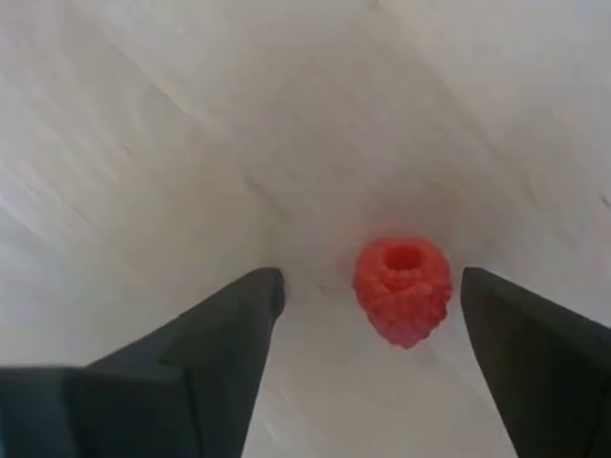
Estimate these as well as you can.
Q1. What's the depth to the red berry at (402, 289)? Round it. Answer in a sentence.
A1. I'd estimate 9 centimetres.

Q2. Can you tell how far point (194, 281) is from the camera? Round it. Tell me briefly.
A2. Around 10 centimetres.

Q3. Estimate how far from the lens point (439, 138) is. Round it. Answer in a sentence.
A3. The camera is 9 centimetres from point (439, 138).

